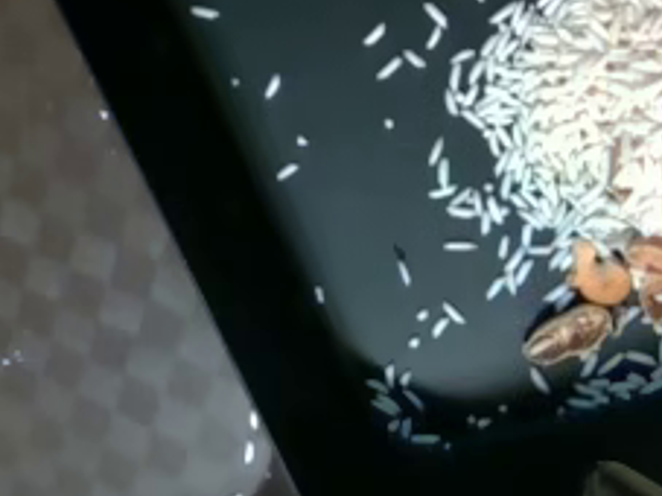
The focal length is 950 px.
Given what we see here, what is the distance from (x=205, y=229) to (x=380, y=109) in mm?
51

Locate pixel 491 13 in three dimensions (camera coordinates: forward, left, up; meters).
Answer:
(0.222, -0.035, 0.053)

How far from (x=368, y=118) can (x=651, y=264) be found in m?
0.070

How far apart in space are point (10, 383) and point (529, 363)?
149 millimetres

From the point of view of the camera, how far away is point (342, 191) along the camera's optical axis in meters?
0.242

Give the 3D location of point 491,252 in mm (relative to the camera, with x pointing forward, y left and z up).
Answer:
(238, -36, -1)

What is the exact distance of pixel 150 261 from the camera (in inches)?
10.13

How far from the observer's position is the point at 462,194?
23.6 cm

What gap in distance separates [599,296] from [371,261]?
2.05 inches

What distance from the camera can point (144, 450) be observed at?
277mm

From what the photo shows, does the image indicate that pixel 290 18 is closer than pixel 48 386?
Yes

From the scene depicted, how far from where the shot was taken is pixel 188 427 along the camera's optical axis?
0.271 meters

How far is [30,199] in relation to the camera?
260 mm

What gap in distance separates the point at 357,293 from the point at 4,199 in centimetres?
10.3

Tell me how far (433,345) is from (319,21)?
85mm

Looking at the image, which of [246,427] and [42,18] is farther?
[246,427]

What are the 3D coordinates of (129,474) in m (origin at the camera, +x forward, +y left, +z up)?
(0.280, 0.060, -0.068)

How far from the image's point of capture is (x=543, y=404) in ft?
0.814

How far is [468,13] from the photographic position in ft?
0.730

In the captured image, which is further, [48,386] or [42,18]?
[48,386]

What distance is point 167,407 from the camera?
270mm
